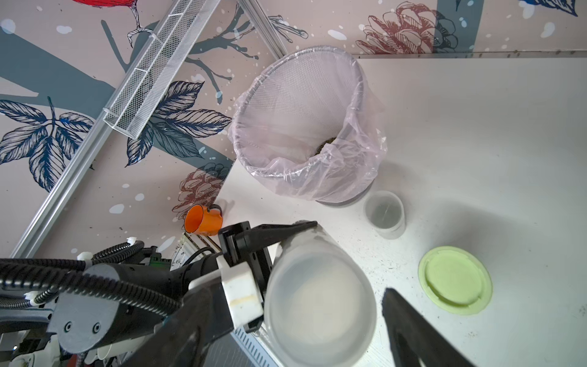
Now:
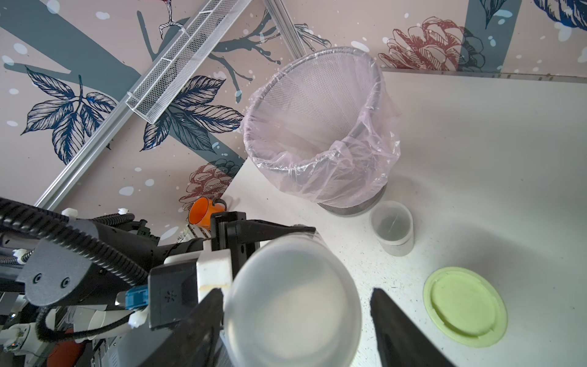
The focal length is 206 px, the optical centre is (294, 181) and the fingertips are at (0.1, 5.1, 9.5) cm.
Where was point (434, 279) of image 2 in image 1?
[427, 259]
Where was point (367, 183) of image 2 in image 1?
[358, 177]
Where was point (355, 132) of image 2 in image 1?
[344, 134]
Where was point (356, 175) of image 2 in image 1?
[347, 171]
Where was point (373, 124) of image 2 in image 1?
[360, 124]
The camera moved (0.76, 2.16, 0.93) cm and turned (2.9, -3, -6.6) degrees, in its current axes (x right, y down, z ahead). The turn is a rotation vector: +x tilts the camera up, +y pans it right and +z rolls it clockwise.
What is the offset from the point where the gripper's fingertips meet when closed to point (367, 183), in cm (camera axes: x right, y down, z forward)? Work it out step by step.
Same point in image 1: (358, 177)
Lens distortion: small
With the camera's turn undone = (358, 177) rotated by (-2.9, 3, 6.6) degrees = (370, 196)
Shift in y = 196 - 183 = 13 px
Pixels from centre = 196 - 181 = 15 px
Depth = (focal length · move down - pixels from centre · move ahead) / shift = (206 · 2.16 - 15 · 0.93) / 13 = (444.96 - 13.95) / 13 = 431.01 / 13 = 33.2 cm
Right of the camera = (x - centre x) · depth / focal length = (367 - 294) · 33.2 / 206 = 11.8 cm
Down from the camera = (y - centre y) · depth / focal length = (183 - 181) · 33.2 / 206 = 0.3 cm
Offset = (right, down, depth) - fingertips = (11.8, 0.3, 33.2) - (0.1, 5.1, 9.5) = (11.7, -4.8, 23.7) cm
Is that point where the fingertips would close? no
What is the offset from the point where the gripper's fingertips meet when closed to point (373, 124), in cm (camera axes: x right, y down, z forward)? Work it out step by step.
Same point in image 1: (360, 124)
Lens distortion: small
With the camera's turn undone = (360, 124) rotated by (-2.9, 3, 6.6) degrees = (377, 143)
Shift in y = 143 - 124 = 19 px
Pixels from centre = 143 - 181 = -38 px
Depth = (focal length · move down - pixels from centre · move ahead) / shift = (206 · 2.16 - (-38) · 0.93) / 19 = (444.96 - (-35.34)) / 19 = 480.3 / 19 = 25.3 cm
Right of the camera ≈ 9.7 cm
Down from the camera ≈ -6.5 cm
Offset = (right, down, depth) - fingertips = (9.7, -6.5, 25.3) - (0.1, 5.1, 9.5) = (9.6, -11.6, 15.8) cm
Is that point where the fingertips would close? no
